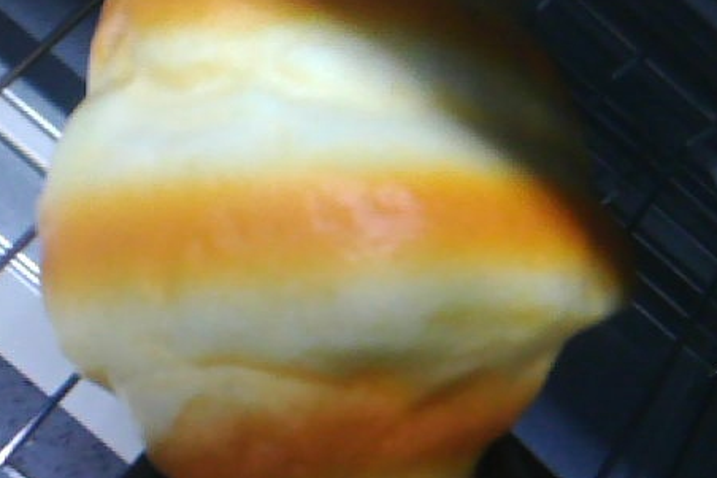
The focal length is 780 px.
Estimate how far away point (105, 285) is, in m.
0.095
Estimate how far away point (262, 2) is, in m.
0.093
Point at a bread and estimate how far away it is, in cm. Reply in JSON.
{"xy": [330, 246], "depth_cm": 8.4}
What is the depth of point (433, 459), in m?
0.091
